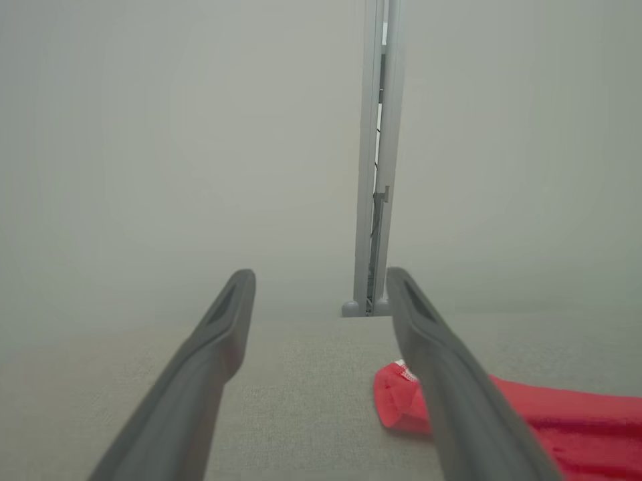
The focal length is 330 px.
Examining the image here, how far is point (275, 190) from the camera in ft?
2.168

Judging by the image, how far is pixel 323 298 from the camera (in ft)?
2.474

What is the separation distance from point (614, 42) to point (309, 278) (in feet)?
2.480

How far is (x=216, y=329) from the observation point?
0.267ft

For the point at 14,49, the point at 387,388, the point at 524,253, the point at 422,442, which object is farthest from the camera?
the point at 524,253

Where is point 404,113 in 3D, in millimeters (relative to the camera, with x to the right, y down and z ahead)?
(161, -242, 624)

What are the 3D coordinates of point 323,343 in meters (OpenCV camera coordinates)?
(0.004, 0.127, 0.408)

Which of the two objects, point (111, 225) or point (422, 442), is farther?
point (111, 225)

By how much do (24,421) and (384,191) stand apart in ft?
2.024

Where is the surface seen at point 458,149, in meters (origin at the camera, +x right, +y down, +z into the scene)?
(0.275, -0.181, 0.649)

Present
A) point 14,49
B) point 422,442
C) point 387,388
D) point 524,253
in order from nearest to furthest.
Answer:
1. point 422,442
2. point 387,388
3. point 14,49
4. point 524,253

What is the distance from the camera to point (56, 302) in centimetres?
73.5

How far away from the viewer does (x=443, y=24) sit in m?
0.570

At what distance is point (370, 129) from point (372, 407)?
0.491m

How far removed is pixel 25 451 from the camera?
0.879 ft

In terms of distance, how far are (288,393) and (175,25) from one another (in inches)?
23.91

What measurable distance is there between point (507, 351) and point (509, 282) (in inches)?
16.95

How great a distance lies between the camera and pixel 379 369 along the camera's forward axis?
35.6cm

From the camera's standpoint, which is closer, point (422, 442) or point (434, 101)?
point (422, 442)

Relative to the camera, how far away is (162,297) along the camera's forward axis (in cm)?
73.9

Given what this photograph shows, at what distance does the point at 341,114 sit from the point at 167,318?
1.920ft

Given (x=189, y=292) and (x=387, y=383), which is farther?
(x=189, y=292)

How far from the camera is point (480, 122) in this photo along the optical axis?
0.630 meters
